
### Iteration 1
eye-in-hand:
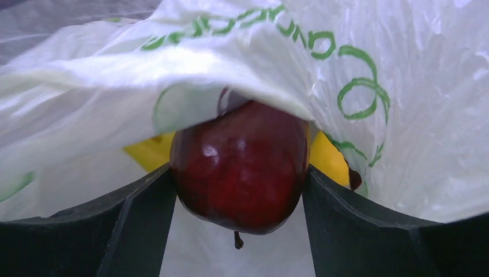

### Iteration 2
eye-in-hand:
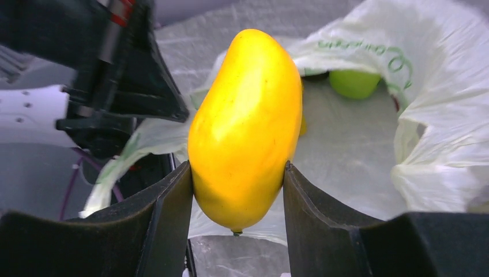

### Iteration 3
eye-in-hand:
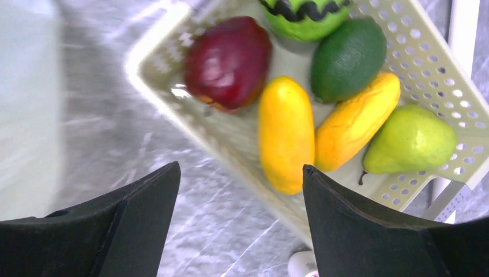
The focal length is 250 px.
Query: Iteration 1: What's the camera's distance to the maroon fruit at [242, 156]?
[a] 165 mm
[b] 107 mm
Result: b
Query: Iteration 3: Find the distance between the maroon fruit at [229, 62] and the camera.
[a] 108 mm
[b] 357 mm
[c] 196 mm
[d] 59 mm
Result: c
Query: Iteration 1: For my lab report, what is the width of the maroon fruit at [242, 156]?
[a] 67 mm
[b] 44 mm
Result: a
